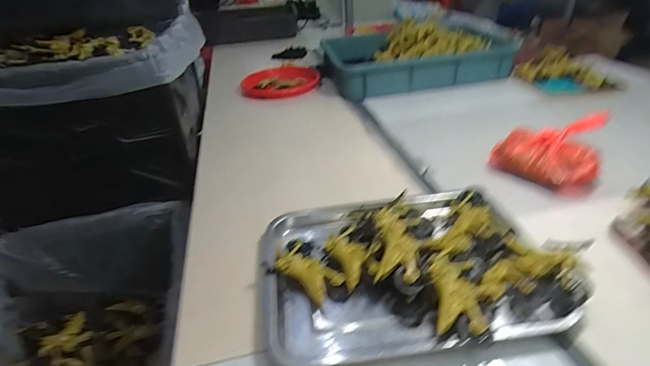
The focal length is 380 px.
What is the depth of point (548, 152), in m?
0.605
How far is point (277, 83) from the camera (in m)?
1.155
